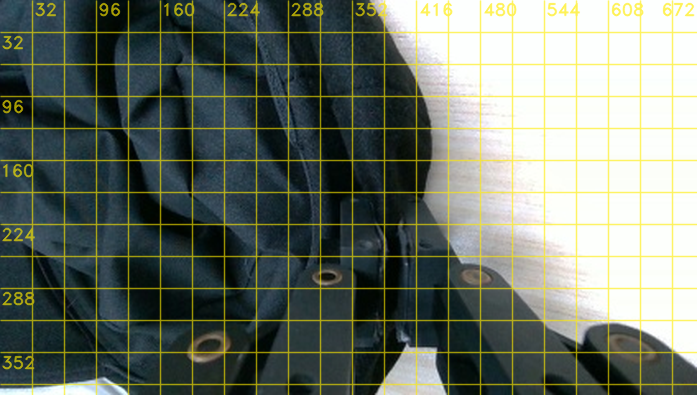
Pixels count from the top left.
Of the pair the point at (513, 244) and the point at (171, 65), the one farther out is the point at (513, 244).
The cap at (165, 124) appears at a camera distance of 11cm.
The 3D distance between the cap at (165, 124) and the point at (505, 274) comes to 12cm.
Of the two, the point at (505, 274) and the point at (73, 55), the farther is the point at (505, 274).
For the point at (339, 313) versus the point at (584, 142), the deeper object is the point at (584, 142).
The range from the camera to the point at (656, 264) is 11cm.
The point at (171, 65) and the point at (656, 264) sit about 16cm from each other.
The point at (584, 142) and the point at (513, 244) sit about 4cm from each other.
